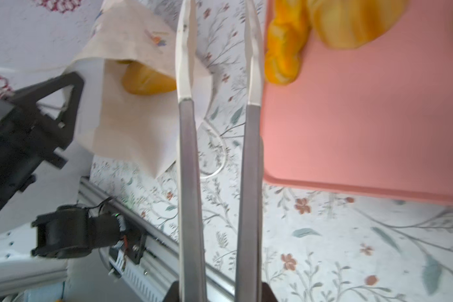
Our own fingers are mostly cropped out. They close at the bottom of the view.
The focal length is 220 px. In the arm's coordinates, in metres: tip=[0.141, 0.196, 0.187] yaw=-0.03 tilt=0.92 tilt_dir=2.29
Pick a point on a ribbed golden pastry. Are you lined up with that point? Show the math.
Ribbed golden pastry: pixel (355, 8)
Spot straight below the gripper: (333, 242)
Error right in the image ≈ 0.045 m
Error up in the image ≈ 0.194 m
Image right, in the arm's axes = (cos(yaw), sin(yaw)) = (cos(-0.03), sin(-0.03)) = (1.000, -0.030)
Image up, in the arm's axes = (-sin(yaw), cos(yaw)) = (0.030, 1.000)
Move = error right × image right + error up × image up = 0.045 × (1.000, -0.030) + 0.194 × (0.030, 1.000) = (0.051, 0.193) m
Goal = tip + move = (0.141, 0.196) + (0.051, 0.193) = (0.192, 0.389) m
Length of the move = √(0.051² + 0.193²) = 0.200 m
Lined up (within 0.02 m)? 0.200 ≥ 0.02, so no
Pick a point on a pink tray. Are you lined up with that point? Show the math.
Pink tray: pixel (394, 119)
Spot straight below the gripper: (333, 242)
Error right in the image ≈ 0.061 m
Error up in the image ≈ 0.108 m
Image right, in the arm's axes = (cos(yaw), sin(yaw)) = (cos(-0.03), sin(-0.03)) = (1.000, -0.030)
Image up, in the arm's axes = (-sin(yaw), cos(yaw)) = (0.030, 1.000)
Move = error right × image right + error up × image up = 0.061 × (1.000, -0.030) + 0.108 × (0.030, 1.000) = (0.064, 0.106) m
Goal = tip + move = (0.141, 0.196) + (0.064, 0.106) = (0.205, 0.302) m
Length of the move = √(0.064² + 0.106²) = 0.124 m
Lined up (within 0.02 m)? 0.124 ≥ 0.02, so no
